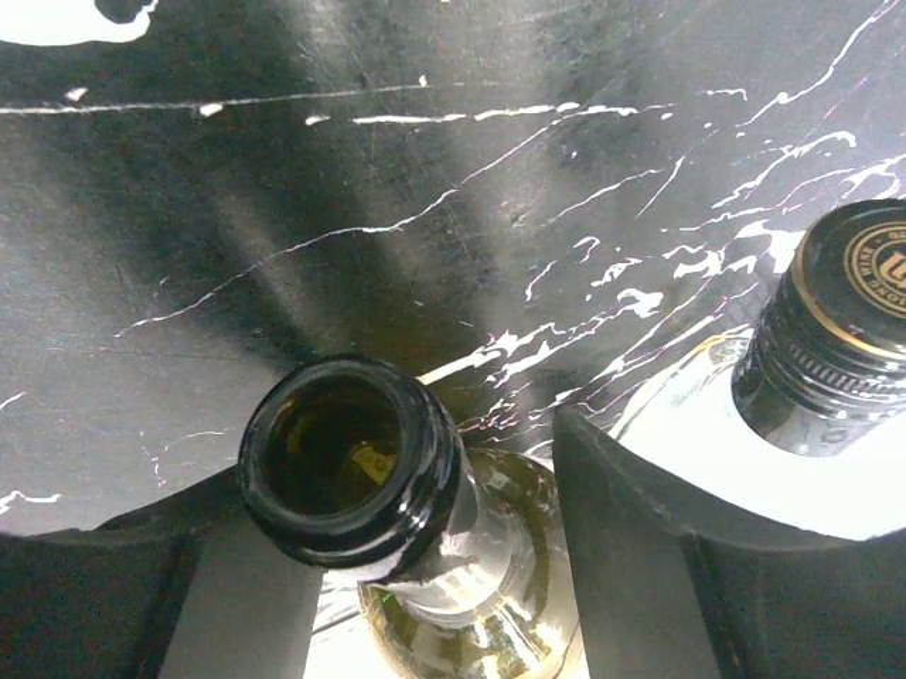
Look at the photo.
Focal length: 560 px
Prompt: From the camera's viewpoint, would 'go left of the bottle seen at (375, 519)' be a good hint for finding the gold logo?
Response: no

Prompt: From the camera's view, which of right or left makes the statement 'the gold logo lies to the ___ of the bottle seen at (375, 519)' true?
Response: right

